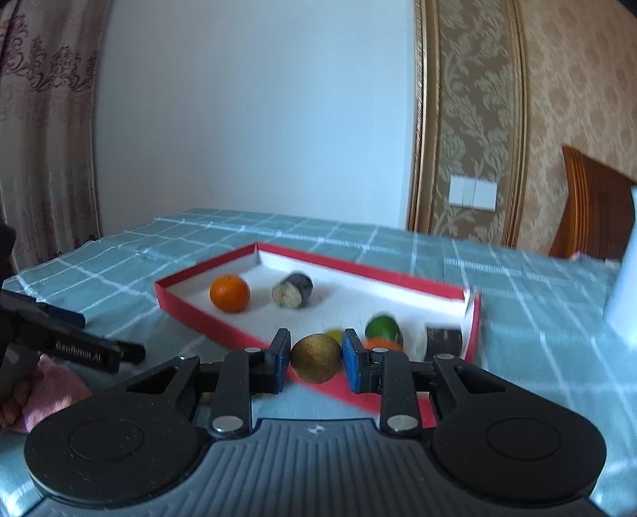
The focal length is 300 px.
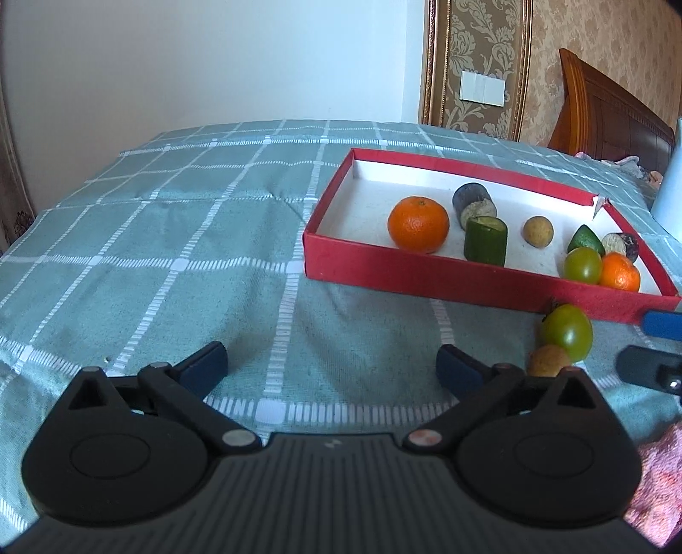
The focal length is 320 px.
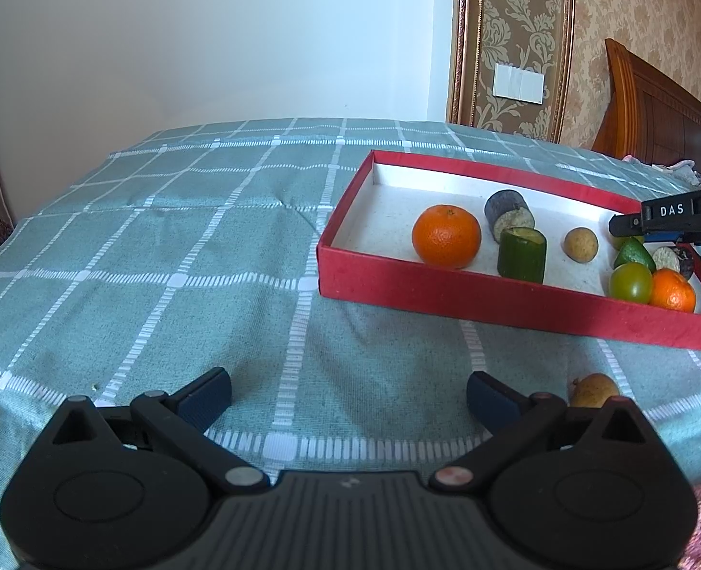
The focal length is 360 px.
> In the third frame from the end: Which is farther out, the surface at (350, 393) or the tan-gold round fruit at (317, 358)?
The surface at (350, 393).
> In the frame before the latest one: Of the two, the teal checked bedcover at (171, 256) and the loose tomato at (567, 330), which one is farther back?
The teal checked bedcover.
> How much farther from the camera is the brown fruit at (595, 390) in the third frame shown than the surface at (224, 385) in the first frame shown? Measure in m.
0.055m.
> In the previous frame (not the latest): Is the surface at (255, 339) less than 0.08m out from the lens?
No.
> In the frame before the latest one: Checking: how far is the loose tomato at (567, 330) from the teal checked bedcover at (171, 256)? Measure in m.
0.271m.
